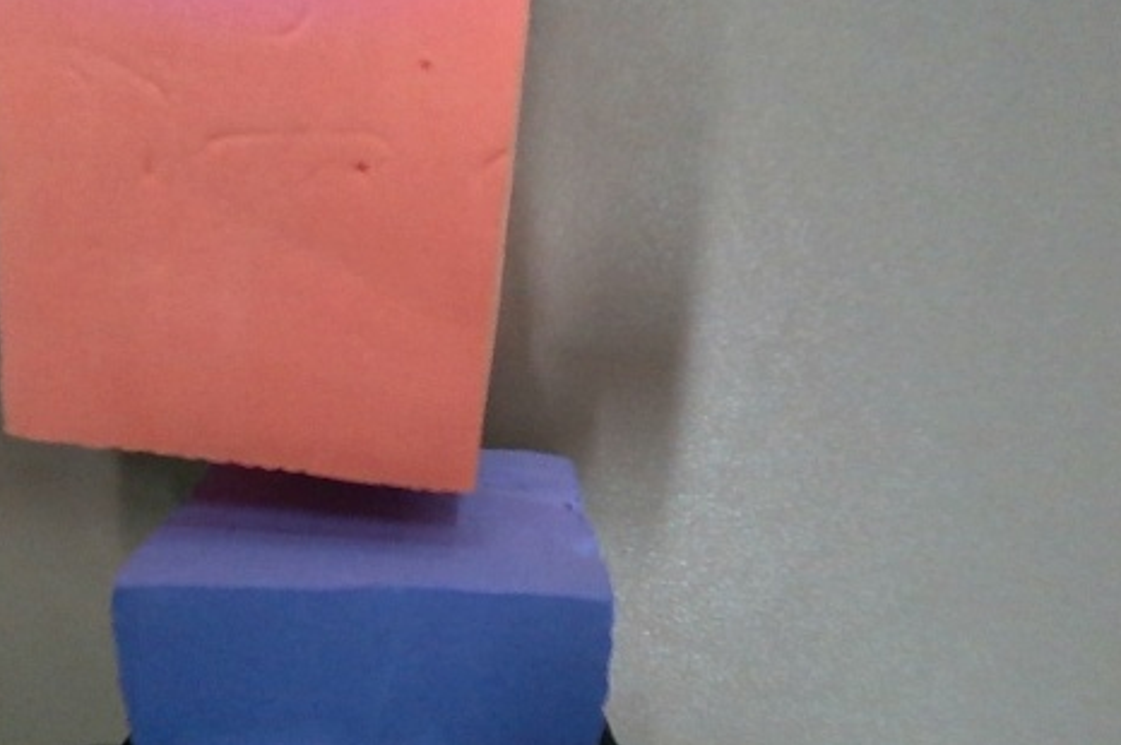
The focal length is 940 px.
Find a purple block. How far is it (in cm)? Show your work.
Pixel: (366, 671)
Endpoints: (128, 700), (602, 700)
Size in the image = 602 − 128 = 474 px
True size ≈ 5.5 cm
Distance = focal length × true size / size in the image = 940 × 5.5 / 474 = 10.9 cm
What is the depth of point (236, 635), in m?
0.105
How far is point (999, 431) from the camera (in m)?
0.162
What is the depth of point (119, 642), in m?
0.105
